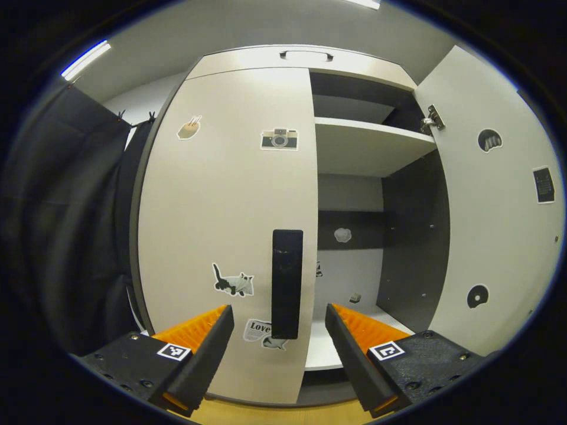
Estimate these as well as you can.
how far apart the point at 312,165 and the dark vertical handle seen at 286,283
Measure in millimetres. Tell me briefly.
Around 157 mm.

how far apart the point at 279,108 and the point at 372,337
Measure in millimetres. Tell me briefly.
Around 308 mm.

how far apart the point at 210,176 and the point at 299,224
Measure in millimetres. Tell me briefly.
Around 132 mm.

how far apart the point at 173,343 and the point at 343,97
Measure in millimetres. Tell me briefly.
Around 520 mm.

Camera-to-point at 210,176 range? Measure in millimetres. Tell me briefly.
227 mm or so.

Which has more distance from the camera: the point at 279,108 or the dark vertical handle seen at 286,283? Tell me briefly.
The point at 279,108, by depth.

camera to the point at 343,97 distance pls
Measure in millimetres. Tell me briefly.
The depth is 348 mm.

